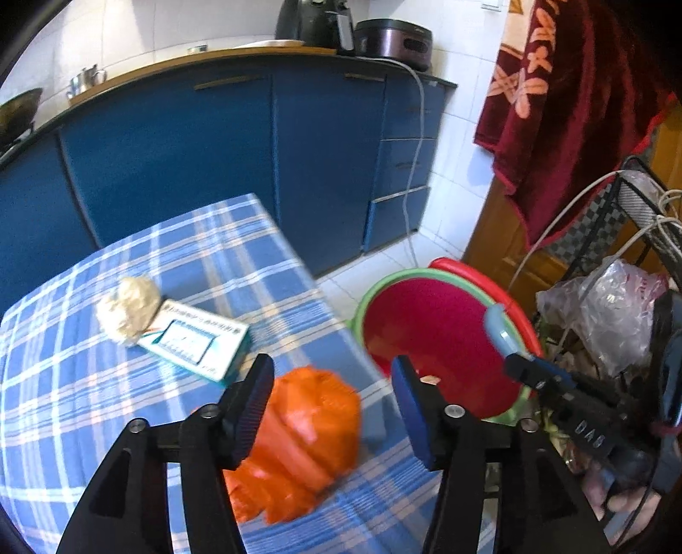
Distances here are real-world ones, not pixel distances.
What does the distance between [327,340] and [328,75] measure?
0.641 metres

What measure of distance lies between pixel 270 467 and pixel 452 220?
4.036ft

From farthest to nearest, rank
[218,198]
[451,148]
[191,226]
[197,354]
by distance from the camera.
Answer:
[451,148], [218,198], [191,226], [197,354]

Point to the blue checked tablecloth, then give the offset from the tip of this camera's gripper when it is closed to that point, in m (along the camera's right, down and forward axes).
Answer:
[128,383], offset (-0.174, 0.043, 0.031)

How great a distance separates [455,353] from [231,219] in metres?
0.417

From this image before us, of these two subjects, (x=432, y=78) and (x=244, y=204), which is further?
(x=432, y=78)

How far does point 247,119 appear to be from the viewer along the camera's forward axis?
1.509ft

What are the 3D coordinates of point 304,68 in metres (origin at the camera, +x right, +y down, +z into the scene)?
(-0.071, -0.516, 0.444)

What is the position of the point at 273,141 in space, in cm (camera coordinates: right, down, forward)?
(-14.5, -35.5, 54.1)

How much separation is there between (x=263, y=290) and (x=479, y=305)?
31.0 centimetres

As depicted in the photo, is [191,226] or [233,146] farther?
[233,146]

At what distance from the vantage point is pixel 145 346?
0.550ft

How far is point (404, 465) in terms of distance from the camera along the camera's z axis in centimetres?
14.4

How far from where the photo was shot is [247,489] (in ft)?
0.339

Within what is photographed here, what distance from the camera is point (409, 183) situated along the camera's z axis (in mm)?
914

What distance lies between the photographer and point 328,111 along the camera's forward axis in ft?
1.868

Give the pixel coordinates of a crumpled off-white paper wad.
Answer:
(128,307)

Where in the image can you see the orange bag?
(299,439)

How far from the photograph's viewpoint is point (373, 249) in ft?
3.744

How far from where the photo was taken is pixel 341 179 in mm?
760
